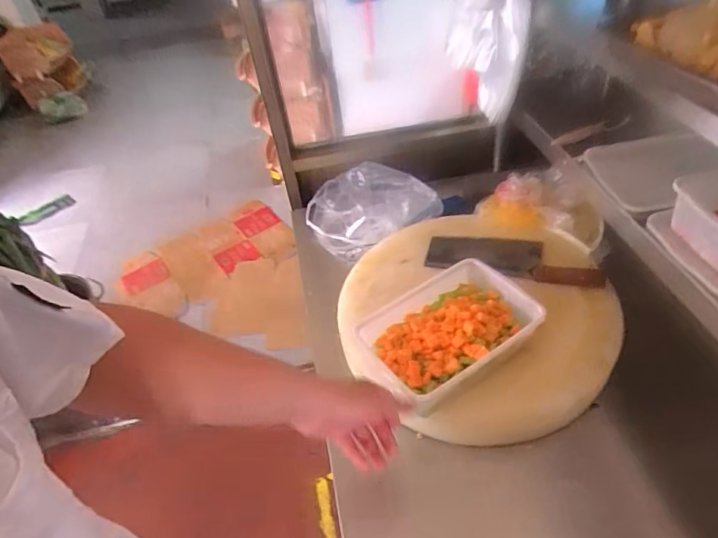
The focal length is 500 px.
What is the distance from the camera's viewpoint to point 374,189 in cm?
116.5

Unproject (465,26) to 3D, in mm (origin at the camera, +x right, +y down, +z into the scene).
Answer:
(219, -497, 1001)

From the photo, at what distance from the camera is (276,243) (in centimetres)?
230.5

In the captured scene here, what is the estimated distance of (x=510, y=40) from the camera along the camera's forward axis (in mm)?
920

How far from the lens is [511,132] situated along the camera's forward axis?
1.17m

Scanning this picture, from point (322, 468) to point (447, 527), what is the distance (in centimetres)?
94.7

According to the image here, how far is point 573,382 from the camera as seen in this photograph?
705 mm

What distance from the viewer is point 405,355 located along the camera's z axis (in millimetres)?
731

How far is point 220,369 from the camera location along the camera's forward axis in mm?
510

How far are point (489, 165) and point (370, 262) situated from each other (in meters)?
0.52

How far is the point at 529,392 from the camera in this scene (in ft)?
2.30

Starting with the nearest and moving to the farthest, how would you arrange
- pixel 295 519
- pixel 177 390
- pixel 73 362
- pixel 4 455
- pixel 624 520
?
pixel 4 455 < pixel 73 362 < pixel 177 390 < pixel 624 520 < pixel 295 519

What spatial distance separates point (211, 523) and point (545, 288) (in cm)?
120.3

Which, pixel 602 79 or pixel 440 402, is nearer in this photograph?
pixel 440 402

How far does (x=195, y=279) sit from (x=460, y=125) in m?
1.65

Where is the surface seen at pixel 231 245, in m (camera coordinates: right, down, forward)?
(-0.607, -0.110, 2.399)

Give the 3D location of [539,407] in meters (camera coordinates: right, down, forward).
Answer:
(0.258, 0.199, 0.696)

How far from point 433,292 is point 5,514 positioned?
0.64 m

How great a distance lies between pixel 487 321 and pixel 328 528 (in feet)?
3.42

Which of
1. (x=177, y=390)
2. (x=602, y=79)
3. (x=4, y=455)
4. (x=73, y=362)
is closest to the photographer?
(x=4, y=455)

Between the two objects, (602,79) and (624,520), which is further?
(602,79)

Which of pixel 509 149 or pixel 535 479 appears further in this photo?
pixel 509 149

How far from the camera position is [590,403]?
2.445 ft
